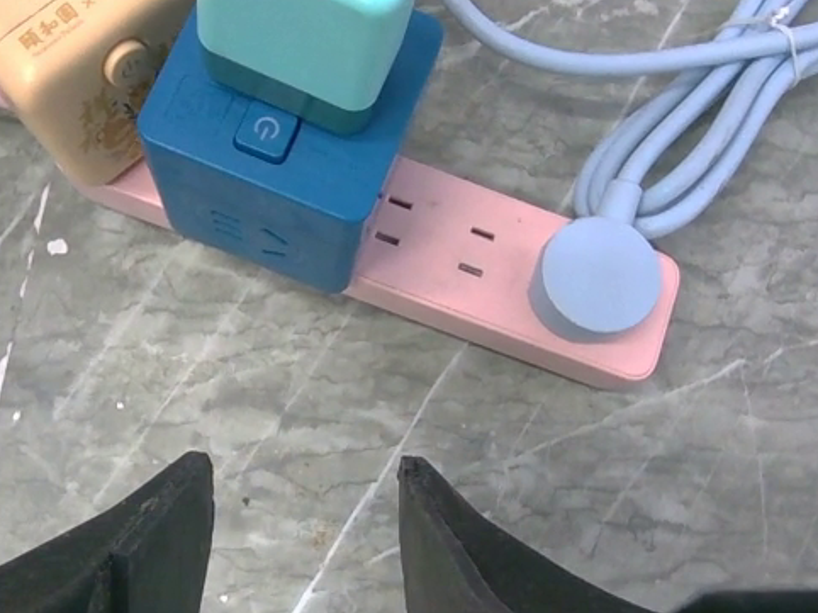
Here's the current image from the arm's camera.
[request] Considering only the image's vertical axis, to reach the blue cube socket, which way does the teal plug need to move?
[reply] down
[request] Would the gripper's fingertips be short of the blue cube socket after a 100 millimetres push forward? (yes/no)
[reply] no
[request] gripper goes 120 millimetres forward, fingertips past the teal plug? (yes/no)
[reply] yes
